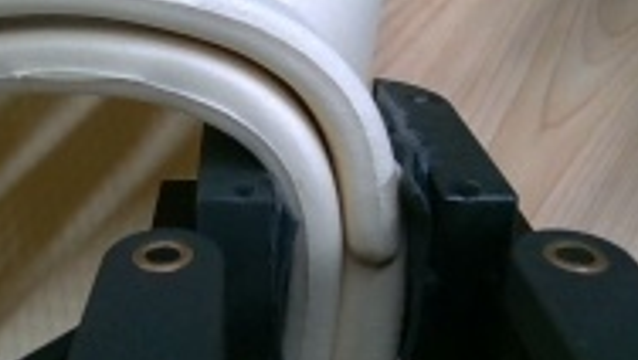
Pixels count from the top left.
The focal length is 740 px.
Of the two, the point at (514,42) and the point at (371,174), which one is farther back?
point at (514,42)
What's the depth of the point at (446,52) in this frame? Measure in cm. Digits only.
22.4
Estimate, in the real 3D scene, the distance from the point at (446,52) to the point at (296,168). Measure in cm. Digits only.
15.1
